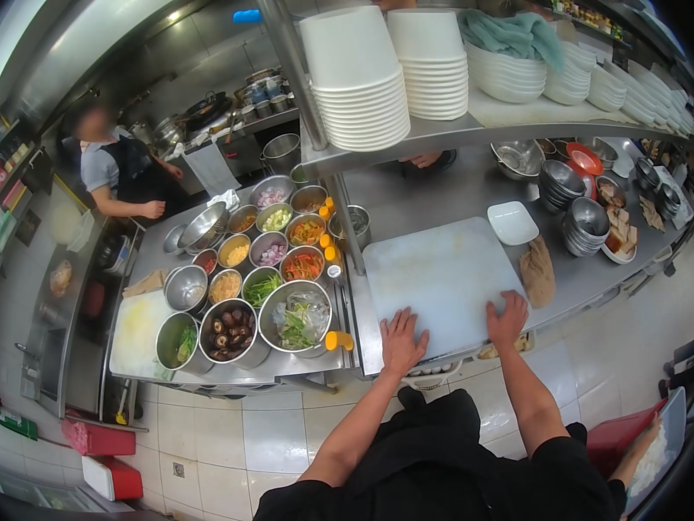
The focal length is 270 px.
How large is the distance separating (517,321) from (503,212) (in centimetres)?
33.1

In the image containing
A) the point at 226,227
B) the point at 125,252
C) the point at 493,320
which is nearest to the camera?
the point at 493,320

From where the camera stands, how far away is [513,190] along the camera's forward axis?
0.82m

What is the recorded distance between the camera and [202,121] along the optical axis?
4.943ft

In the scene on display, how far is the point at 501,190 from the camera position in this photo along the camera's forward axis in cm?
85.0

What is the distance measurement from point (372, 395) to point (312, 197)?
66.0 centimetres

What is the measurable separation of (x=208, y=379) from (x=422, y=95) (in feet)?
2.81

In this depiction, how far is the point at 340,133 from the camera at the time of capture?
0.37 m

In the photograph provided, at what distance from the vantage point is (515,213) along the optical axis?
66.8cm

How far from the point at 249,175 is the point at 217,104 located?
2.024 ft

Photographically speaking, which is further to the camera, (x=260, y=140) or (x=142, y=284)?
(x=260, y=140)

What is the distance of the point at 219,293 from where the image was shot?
0.69m

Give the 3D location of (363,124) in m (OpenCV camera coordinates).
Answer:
(0.027, -0.199, 0.354)

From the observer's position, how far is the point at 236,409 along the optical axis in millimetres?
1275

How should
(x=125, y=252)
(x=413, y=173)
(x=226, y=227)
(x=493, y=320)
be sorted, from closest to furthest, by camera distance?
(x=493, y=320) → (x=226, y=227) → (x=413, y=173) → (x=125, y=252)

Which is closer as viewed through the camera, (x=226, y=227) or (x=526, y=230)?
(x=526, y=230)

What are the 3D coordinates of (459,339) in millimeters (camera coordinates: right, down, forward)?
(266, 185, 568)

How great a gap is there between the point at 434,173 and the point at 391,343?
0.63 metres

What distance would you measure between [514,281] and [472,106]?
1.448 ft

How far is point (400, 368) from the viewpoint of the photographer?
515 millimetres

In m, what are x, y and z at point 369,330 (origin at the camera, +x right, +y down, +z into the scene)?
(0.058, 0.173, 0.648)

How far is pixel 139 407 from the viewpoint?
1174 mm

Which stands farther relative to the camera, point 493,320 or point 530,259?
point 530,259
